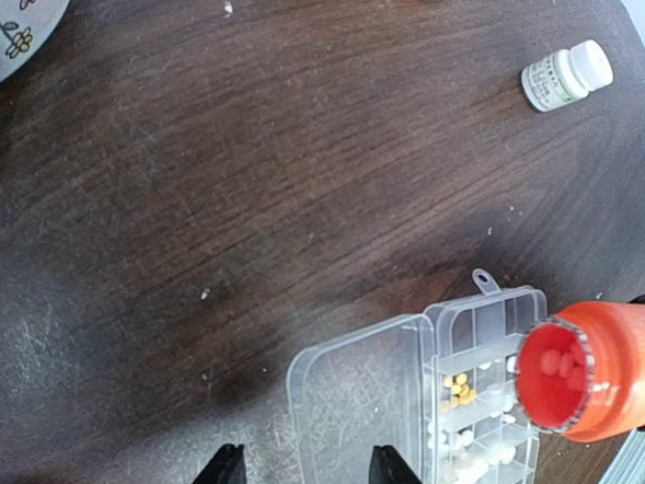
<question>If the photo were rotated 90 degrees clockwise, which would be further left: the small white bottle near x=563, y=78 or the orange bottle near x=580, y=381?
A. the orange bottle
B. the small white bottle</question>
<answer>A</answer>
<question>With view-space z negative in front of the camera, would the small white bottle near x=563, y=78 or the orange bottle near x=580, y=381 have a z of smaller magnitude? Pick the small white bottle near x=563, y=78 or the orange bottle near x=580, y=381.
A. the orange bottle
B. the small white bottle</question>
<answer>A</answer>
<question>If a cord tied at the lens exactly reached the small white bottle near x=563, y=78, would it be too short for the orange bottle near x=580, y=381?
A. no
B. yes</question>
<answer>A</answer>
